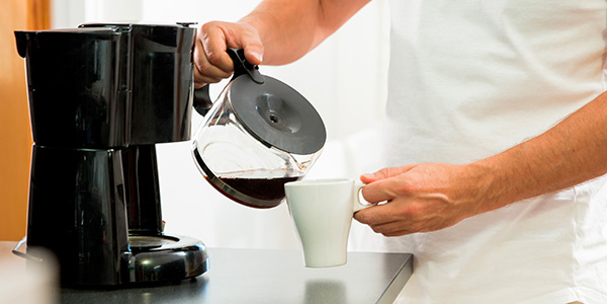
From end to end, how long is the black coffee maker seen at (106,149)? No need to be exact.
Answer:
1 ft
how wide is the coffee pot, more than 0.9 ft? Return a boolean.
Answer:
false
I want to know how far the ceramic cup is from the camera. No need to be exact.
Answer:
5 ft
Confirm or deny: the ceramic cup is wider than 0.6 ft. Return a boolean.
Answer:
false
